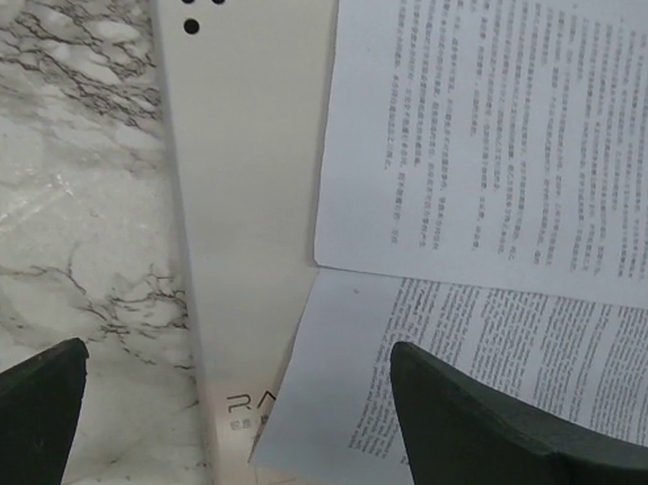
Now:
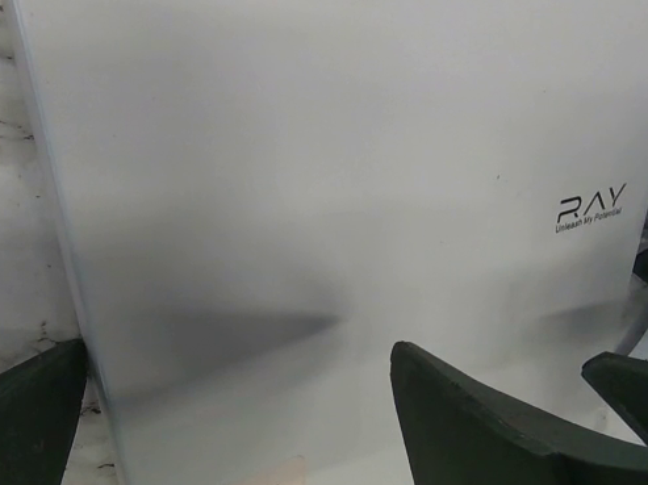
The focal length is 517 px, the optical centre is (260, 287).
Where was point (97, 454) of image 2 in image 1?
[175, 356]
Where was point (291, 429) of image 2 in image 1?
[294, 342]
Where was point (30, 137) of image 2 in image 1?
[154, 167]
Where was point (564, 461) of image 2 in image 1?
on the gripper
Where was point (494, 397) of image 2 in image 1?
on the gripper
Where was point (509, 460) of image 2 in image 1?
on the gripper
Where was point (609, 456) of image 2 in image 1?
on the gripper
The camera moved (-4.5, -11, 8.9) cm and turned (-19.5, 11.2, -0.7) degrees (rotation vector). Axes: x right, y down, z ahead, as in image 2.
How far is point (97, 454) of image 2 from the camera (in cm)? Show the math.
In image 1: (175, 356)
Lens distortion: small
With the camera's turn undone = (175, 356) rotated by (19.5, -11.2, 0.7) degrees = (64, 175)
Parallax in y = 175 - 454 = -279 px
Pixels from centre = 175 - 287 = -112 px
Depth = (focal length * move down - pixels from centre * move ahead) / parallax = (517 * (-11) - (-112) * 8.9) / (-279) = (-5687 - (-996.8)) / (-279) = -4690.2 / (-279) = 16.8 cm
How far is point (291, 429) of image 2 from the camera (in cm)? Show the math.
In image 1: (294, 342)
Lens distortion: small
With the camera's turn undone = (294, 342) rotated by (19.5, -11.2, 0.7) degrees = (192, 163)
Parallax in y = 163 - 429 = -266 px
Pixels from centre = 163 - 287 = -124 px
Depth = (focal length * move down - pixels from centre * move ahead) / parallax = (517 * (-11) - (-124) * 8.9) / (-266) = (-5687 - (-1103.6)) / (-266) = -4583.4 / (-266) = 17.2 cm
